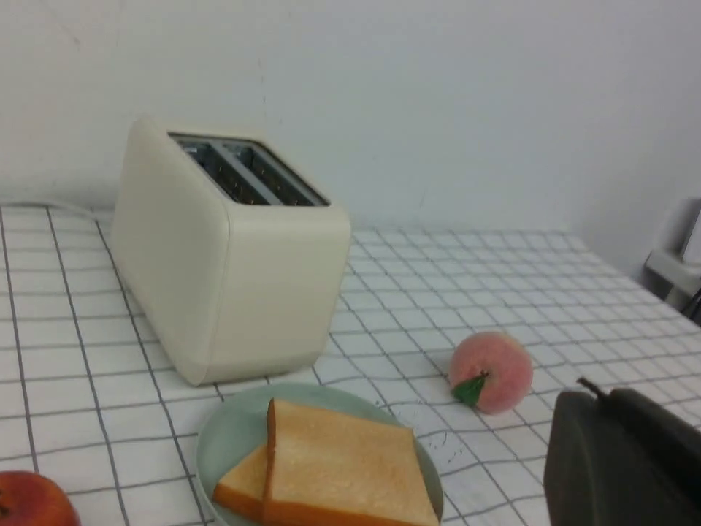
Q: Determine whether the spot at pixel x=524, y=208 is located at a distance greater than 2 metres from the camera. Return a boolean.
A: False
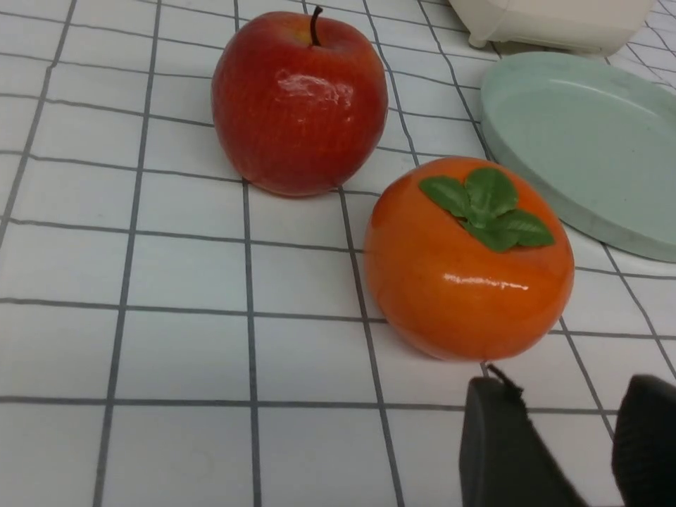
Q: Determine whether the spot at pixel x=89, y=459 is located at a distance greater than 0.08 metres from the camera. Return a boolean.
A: True
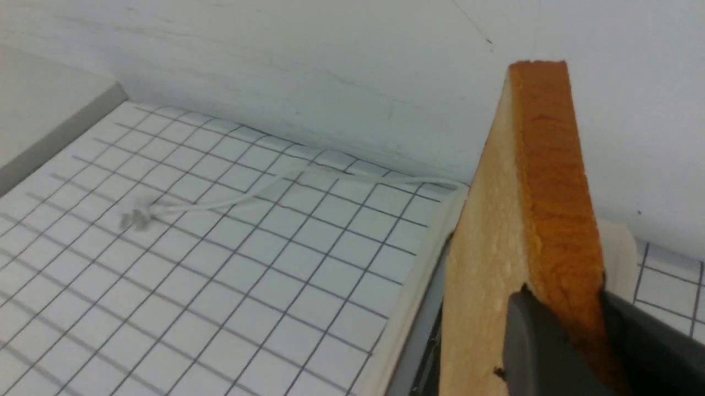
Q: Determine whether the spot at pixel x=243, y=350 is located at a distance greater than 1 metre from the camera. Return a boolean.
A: False
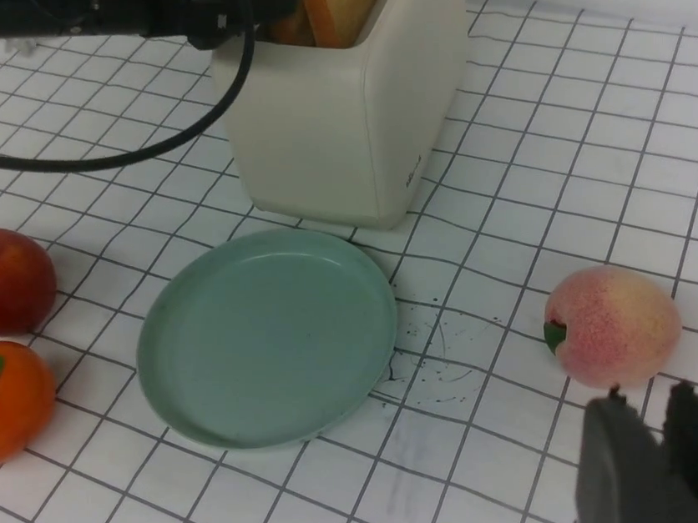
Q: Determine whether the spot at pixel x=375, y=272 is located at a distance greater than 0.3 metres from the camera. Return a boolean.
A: True
